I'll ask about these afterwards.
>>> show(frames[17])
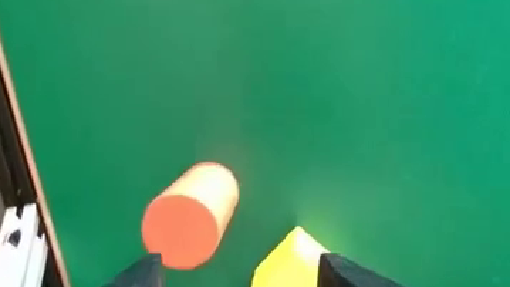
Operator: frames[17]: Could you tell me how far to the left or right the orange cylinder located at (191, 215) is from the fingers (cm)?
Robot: 1.6 cm to the left
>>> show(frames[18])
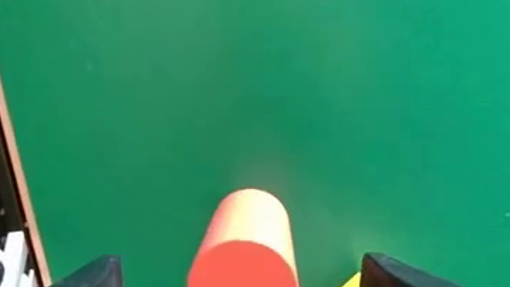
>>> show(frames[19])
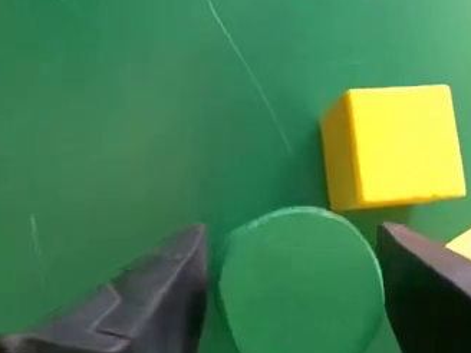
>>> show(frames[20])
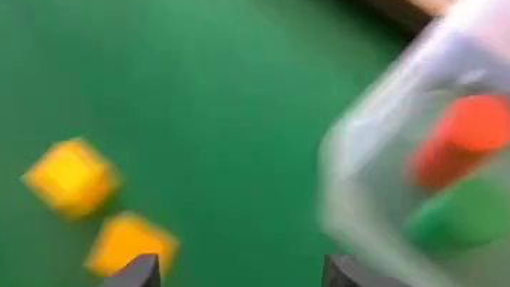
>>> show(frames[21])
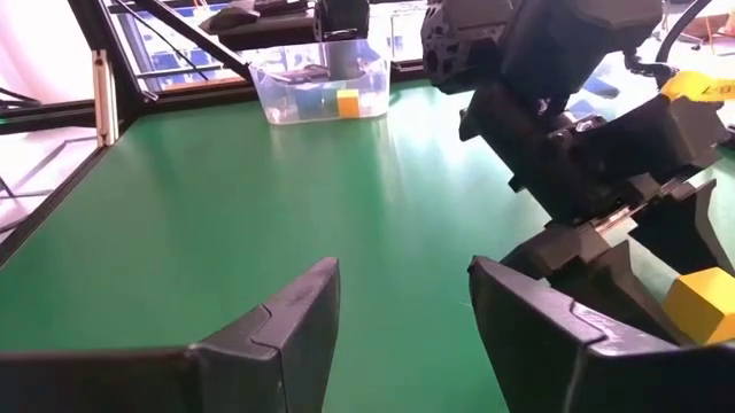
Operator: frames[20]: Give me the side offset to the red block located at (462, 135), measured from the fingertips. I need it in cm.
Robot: 10.9 cm to the right
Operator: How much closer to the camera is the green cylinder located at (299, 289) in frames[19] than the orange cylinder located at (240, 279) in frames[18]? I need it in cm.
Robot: 4.1 cm
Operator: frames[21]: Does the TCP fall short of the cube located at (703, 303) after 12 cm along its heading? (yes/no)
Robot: No
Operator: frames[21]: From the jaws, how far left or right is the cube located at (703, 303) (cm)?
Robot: 17.8 cm to the right
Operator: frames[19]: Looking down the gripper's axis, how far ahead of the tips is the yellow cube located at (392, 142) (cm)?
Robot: 2.2 cm
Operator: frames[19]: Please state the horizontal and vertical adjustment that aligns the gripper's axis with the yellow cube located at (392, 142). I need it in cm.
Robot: 2.5 cm to the right, 1.7 cm up
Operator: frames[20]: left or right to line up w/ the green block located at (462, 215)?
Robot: Right
